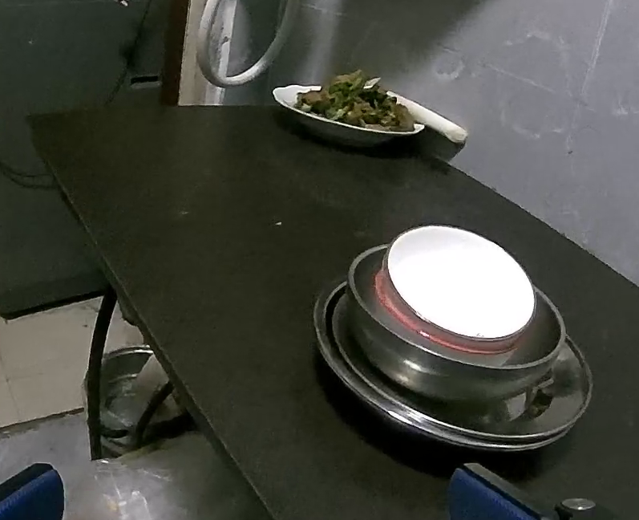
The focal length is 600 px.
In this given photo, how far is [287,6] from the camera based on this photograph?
941mm

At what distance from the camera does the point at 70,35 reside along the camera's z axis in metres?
1.167

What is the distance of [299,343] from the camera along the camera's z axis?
1.189 ft

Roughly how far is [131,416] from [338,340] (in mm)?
822

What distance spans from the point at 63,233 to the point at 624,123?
51.63 inches

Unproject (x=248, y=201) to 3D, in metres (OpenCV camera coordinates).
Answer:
(-0.063, -0.054, 0.536)

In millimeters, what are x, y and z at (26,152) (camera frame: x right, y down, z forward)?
(-675, -265, 1262)

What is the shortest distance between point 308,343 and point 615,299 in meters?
0.340

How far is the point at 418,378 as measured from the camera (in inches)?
11.34

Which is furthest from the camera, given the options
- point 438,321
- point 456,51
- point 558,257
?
point 456,51

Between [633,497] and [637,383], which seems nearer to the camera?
[633,497]

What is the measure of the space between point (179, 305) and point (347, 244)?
17.6cm

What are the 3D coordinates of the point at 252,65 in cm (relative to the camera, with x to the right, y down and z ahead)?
(-11.4, -35.0, 102.7)

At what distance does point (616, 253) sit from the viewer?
0.595 meters

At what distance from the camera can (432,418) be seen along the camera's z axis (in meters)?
0.274

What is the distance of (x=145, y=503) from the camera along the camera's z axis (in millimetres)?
653

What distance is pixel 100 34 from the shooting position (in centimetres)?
120.3

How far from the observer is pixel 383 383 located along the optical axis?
299 millimetres

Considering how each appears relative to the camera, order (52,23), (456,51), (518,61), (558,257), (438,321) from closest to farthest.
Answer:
(438,321), (558,257), (518,61), (456,51), (52,23)

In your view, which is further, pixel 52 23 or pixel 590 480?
pixel 52 23

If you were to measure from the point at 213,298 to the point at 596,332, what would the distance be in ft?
1.031

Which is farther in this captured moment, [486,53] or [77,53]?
[77,53]

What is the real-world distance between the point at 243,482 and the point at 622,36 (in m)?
0.574
